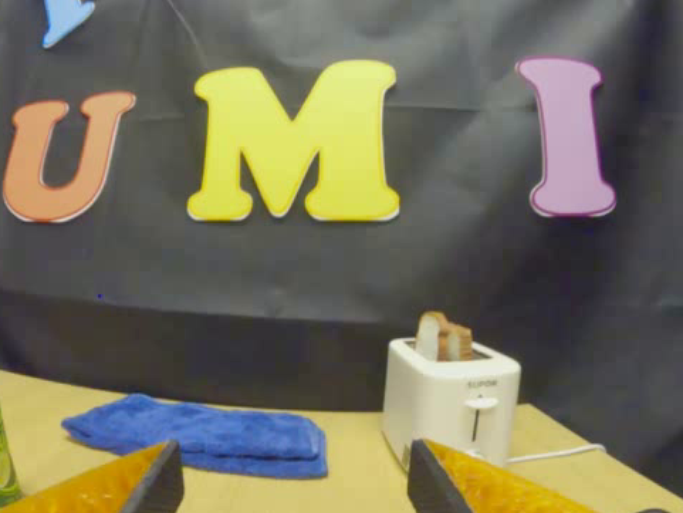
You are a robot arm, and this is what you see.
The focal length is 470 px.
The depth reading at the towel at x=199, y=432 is 537 mm.
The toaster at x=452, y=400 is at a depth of 460 mm.
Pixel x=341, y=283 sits 693 mm from the camera.
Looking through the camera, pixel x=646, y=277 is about 646 mm away.
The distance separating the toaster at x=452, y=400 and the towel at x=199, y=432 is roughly 327 mm.
